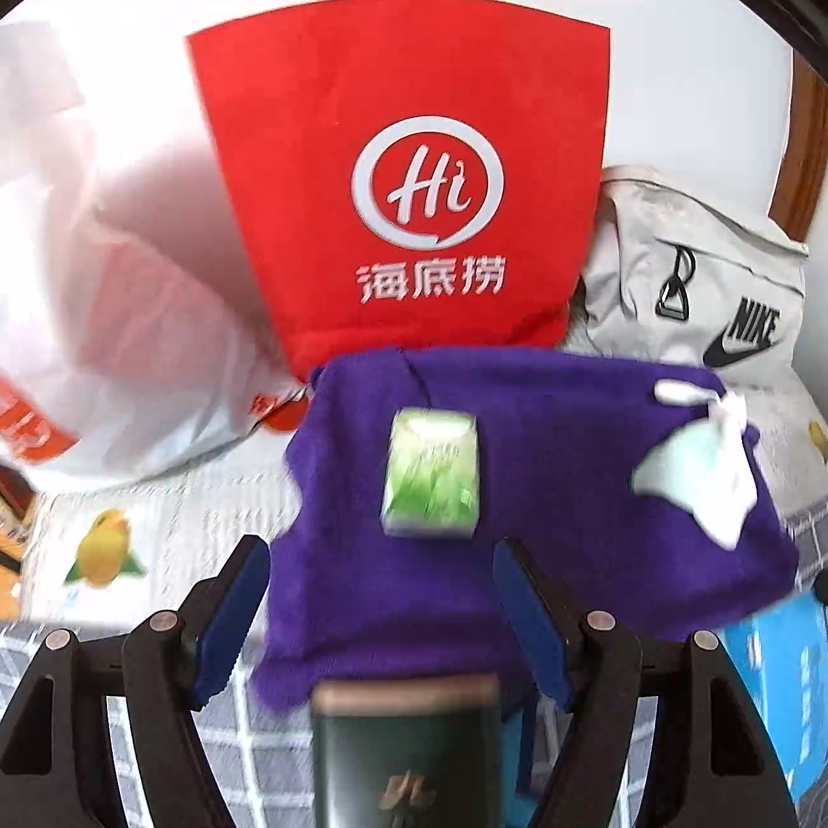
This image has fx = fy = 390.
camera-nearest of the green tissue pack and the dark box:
dark box
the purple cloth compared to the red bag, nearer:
red bag
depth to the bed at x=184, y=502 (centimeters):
25.9
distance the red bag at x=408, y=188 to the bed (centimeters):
25.4
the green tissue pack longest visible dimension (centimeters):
7.9
